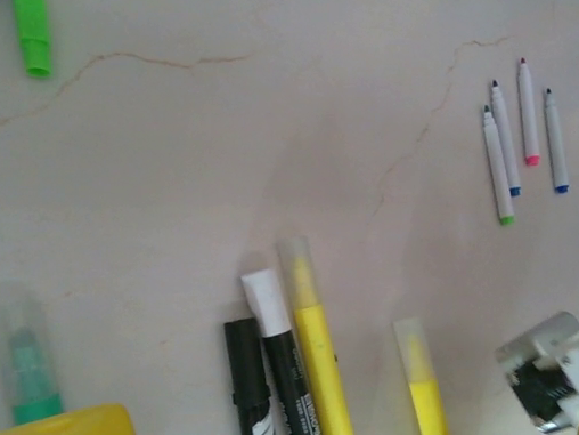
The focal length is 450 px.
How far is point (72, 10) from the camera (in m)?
0.193
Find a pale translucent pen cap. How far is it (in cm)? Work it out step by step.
Position in the image: (409, 332)
Edges: (405, 318), (422, 381)
Apparent span = √((422 - 405)² + (381 - 318)²) = 65 px
Actual span ≈ 3.7 cm
Distance from the camera = focal length × actual span / apparent span = 450 × 3.7 / 65 = 25.6 cm
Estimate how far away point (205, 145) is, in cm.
21.7
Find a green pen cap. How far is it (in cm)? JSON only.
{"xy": [37, 19], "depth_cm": 17.8}
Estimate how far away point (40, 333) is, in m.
0.172
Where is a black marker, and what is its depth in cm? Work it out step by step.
Position in the image: (264, 298)
Edges: (282, 407), (310, 399)
Apparent span = √((310 - 282)² + (407 - 399)²) = 29 px
Actual span ≈ 1.3 cm
Distance from the camera = focal length × actual span / apparent span = 450 × 1.3 / 29 = 20.2 cm
